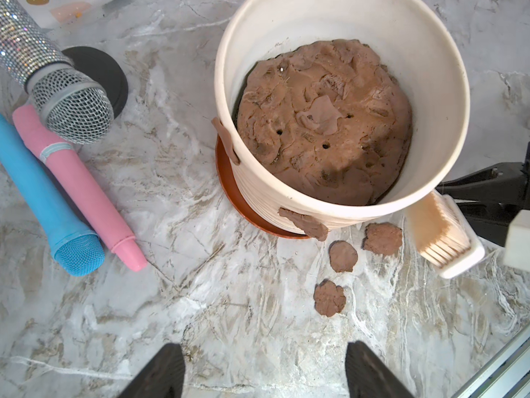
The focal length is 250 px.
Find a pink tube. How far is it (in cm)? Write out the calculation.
Position in the image: (55, 153)
Endpoints: (18, 108), (145, 265)
Size in pixels = sqrt((145 - 18)**2 + (265 - 108)**2) = 202 px
True size ~ 23.3 cm
Depth = focal length * true size / size in pixels = 250 * 23.3 / 202 = 28.8 cm
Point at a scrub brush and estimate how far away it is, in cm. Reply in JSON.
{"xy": [449, 245], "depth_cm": 19.3}
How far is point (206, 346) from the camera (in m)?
0.31
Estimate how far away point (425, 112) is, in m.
0.23
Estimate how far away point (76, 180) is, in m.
0.30
